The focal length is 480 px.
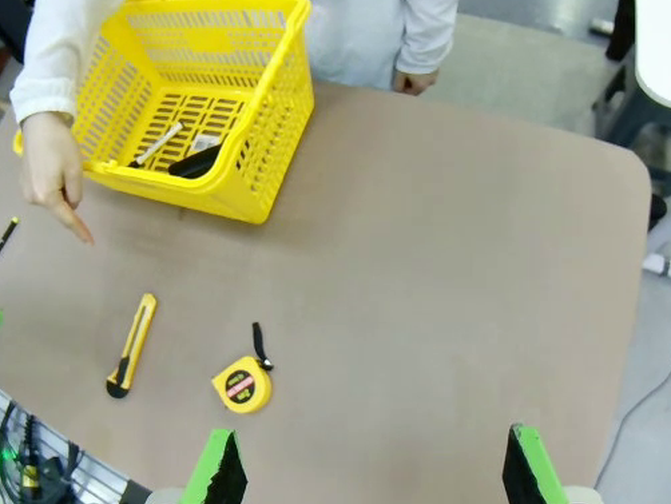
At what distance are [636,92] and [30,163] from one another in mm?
1362

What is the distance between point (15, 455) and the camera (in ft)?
2.447

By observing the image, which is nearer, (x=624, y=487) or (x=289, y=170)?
(x=289, y=170)

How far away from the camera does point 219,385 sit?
21.14 inches

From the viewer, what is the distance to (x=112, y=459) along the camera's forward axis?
56.0cm

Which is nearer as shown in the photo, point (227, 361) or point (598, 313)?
point (598, 313)

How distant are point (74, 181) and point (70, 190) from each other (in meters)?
0.011

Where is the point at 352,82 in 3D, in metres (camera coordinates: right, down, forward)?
(0.024, -0.278, 0.764)

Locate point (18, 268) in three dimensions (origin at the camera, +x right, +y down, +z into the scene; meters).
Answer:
(-0.540, 0.016, 0.703)

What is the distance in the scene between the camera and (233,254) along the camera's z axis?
23.98 inches

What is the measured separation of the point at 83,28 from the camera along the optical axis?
45.7 cm

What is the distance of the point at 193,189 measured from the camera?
0.428m

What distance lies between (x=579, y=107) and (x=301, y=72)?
4.736ft

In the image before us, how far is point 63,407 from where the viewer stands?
0.602 m

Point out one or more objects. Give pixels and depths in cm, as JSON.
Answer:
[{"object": "marker", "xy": [158, 146], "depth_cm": 67.1}]

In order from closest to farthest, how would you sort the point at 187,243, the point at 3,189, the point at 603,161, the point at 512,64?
the point at 603,161
the point at 187,243
the point at 3,189
the point at 512,64

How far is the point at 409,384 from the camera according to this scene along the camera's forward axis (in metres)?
0.512

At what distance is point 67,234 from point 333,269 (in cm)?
44.3
